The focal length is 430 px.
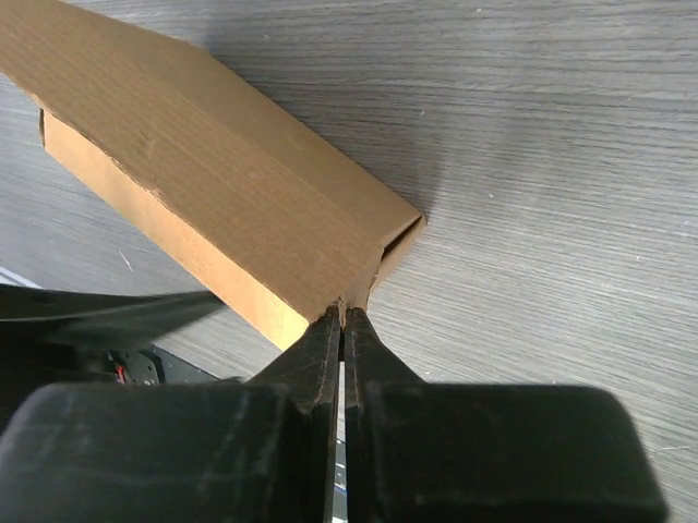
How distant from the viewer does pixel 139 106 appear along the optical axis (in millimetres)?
168

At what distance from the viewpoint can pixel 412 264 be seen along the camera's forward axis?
0.825ft

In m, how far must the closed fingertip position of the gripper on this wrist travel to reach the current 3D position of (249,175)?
0.062

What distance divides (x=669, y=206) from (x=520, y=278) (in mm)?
71

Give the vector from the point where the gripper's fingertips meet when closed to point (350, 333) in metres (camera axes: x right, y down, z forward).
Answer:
(0.003, 0.001, -0.038)

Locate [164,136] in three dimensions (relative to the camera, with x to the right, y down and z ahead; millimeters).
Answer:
(-72, -48, 164)

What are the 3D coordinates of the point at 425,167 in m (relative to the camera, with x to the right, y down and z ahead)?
(0.039, -0.049, 0.222)

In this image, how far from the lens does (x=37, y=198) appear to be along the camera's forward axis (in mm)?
461

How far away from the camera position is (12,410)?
18.5 centimetres

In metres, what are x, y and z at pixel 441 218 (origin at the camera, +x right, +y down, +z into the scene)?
(0.049, -0.023, 0.230)

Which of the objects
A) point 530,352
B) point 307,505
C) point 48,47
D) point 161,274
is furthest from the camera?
point 161,274

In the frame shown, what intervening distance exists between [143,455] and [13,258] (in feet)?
2.270

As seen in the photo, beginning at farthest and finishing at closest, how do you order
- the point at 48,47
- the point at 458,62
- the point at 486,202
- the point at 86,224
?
the point at 86,224 > the point at 486,202 > the point at 458,62 > the point at 48,47

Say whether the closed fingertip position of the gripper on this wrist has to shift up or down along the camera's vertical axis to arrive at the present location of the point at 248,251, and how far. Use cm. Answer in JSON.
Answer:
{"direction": "up", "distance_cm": 2.1}

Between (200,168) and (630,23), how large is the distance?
0.557ft

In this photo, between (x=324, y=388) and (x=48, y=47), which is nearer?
(x=324, y=388)

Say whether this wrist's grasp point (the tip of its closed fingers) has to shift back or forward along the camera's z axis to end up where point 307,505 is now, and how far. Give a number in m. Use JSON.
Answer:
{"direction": "back", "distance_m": 0.086}

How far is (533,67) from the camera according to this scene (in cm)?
17.9

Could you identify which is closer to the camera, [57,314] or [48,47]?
[48,47]

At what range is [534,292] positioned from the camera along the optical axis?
0.722ft

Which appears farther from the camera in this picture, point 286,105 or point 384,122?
point 286,105

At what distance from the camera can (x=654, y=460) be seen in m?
0.224

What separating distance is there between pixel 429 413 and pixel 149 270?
42.0cm

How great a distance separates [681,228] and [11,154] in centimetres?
57.7

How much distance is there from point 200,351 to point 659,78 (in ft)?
1.317

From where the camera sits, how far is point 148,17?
0.277 m

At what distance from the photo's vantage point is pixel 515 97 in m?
0.188
